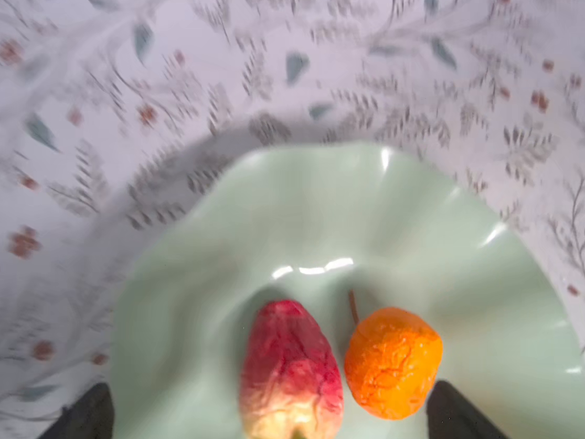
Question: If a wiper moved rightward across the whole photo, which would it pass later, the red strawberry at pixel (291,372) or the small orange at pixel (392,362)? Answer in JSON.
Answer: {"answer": "the small orange"}

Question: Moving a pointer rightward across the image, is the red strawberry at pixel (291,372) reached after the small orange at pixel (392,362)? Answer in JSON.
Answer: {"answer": "no"}

